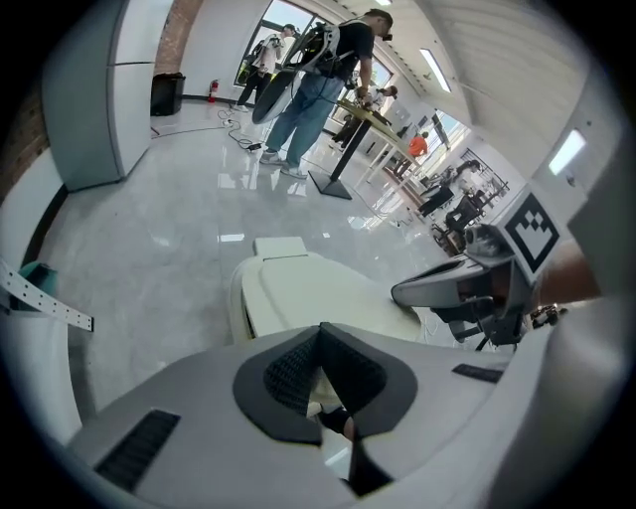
At what distance from the camera does the surface at (x=334, y=254) appear?
[A] 92.8 centimeters
[B] 146.2 centimeters
[C] 230.5 centimeters
[A]

At what distance from the camera does the surface at (x=295, y=197) appear?
[A] 107.3 centimeters
[B] 192.4 centimeters
[C] 618.7 centimeters
[D] 345.0 centimeters
[A]

At what distance from the camera does the surface at (x=426, y=262) appear?
[A] 159.9 centimeters
[B] 304.3 centimeters
[A]

At what distance from the camera does the surface at (x=187, y=258) appear?
[A] 93.1 centimeters
[B] 51.2 centimeters
[C] 28.1 centimeters
[D] 169.4 centimeters
[B]

At what distance from the camera does the surface at (x=368, y=150) appear?
[A] 229.0 centimeters
[B] 710.4 centimeters
[C] 403.3 centimeters
[D] 130.0 centimeters
[C]

At what distance from the camera does the surface at (x=396, y=195) appear?
[A] 263.7 centimeters
[B] 172.4 centimeters
[A]

What's the distance between the surface at (x=295, y=197) and the surface at (x=396, y=195)?
[A] 126.3 centimeters
[B] 240.1 centimeters
[C] 66.4 centimeters
[B]

Distance of the surface at (x=196, y=243) from the lens?
[A] 37.4 centimeters
[B] 56.4 centimeters
[B]

